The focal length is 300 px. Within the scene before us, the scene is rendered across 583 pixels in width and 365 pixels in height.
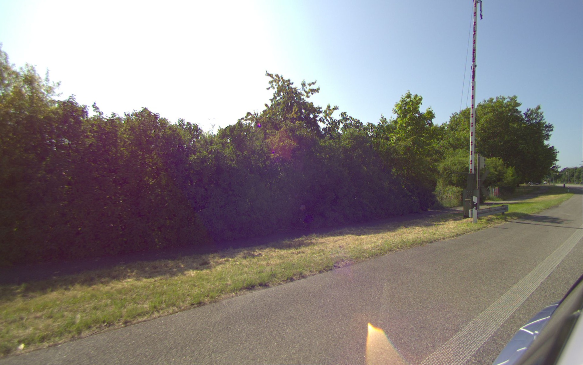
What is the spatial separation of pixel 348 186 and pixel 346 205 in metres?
1.27

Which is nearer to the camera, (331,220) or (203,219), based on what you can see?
(203,219)

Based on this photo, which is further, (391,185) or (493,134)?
(493,134)

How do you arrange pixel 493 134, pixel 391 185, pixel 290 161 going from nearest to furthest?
pixel 290 161 → pixel 391 185 → pixel 493 134

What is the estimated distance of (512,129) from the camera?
51488mm

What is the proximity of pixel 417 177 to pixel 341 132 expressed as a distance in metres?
5.79

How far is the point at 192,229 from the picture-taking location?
8.99 meters

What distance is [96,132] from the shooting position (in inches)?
340

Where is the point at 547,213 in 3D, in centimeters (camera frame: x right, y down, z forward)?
(1311, 166, 1523)

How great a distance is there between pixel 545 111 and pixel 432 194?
45392mm

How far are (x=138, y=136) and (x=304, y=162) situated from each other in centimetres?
702

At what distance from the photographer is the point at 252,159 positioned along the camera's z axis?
1140cm

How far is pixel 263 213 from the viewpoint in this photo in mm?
10824

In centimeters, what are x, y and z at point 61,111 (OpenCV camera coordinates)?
(-609, -176, 812)

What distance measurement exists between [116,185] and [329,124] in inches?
476

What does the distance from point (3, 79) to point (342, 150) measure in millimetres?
12232

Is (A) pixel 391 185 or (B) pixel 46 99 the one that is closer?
(B) pixel 46 99

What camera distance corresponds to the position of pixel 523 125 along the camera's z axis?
49.8m

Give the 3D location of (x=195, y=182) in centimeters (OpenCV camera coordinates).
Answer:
(-296, 9, 968)

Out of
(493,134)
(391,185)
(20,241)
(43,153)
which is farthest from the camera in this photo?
(493,134)

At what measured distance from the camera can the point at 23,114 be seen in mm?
7373

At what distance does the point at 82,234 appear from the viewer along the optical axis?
7.12 metres

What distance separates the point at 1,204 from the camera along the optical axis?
6567mm
